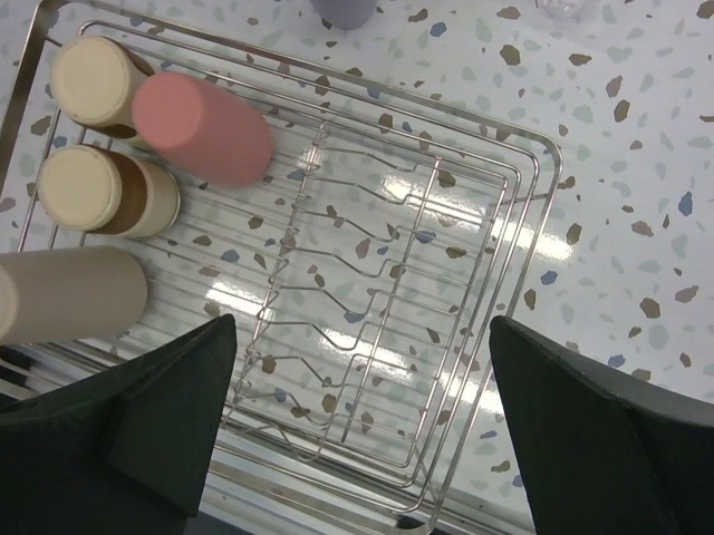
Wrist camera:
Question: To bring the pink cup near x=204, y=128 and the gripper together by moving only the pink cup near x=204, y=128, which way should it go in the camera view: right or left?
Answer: Right.

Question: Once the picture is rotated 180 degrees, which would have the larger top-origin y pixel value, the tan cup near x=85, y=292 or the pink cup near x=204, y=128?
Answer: The pink cup.

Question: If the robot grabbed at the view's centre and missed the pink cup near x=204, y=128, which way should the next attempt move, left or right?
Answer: Left.

